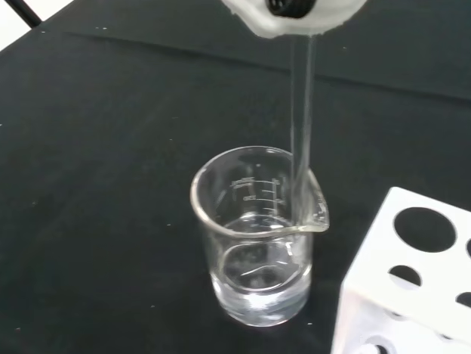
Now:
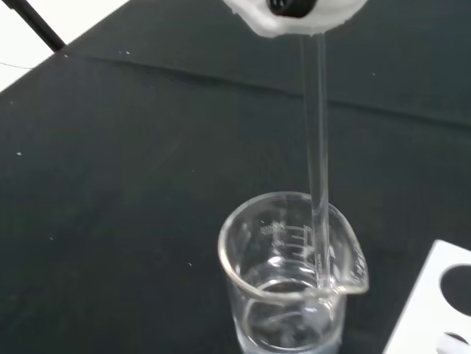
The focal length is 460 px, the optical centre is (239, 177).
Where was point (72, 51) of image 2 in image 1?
[49, 27]
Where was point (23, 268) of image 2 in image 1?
[6, 231]
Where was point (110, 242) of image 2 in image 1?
[91, 206]
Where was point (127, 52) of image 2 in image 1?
[105, 27]
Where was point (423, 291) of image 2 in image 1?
[377, 231]
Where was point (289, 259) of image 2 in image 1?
[259, 213]
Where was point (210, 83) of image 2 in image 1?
[188, 57]
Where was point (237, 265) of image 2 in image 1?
[211, 214]
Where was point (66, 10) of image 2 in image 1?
out of view
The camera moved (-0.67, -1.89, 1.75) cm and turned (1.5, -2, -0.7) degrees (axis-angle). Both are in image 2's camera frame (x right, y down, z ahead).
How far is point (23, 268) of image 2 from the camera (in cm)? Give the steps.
Same point in image 1: (6, 231)
Lens distortion: small
Corrected for the turn = (6, 231) rotated by (-1.5, 2, 0.7) degrees = (24, 240)
Shift in y = 240 - 268 = -28 px
Pixels from centre = 240 - 177 = 63 px
Depth = (focal length × move down - pixels from centre × move ahead) / shift = (460 × (-1.89) - 63 × 1.75) / (-28) = (-869.4 - 110.25) / (-28) = -979.65 / (-28) = 35.0 cm
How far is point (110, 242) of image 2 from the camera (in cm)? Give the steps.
Same point in image 1: (91, 206)
Lens distortion: small
Corrected for the turn = (91, 206) rotated by (-1.5, 2, 0.7) degrees = (108, 216)
Shift in y = 216 - 242 = -26 px
Pixels from centre = 216 - 177 = 39 px
Depth = (focal length × move down - pixels from centre × move ahead) / shift = (460 × (-1.89) - 39 × 1.75) / (-26) = (-869.4 - 68.25) / (-26) = -937.65 / (-26) = 36.1 cm
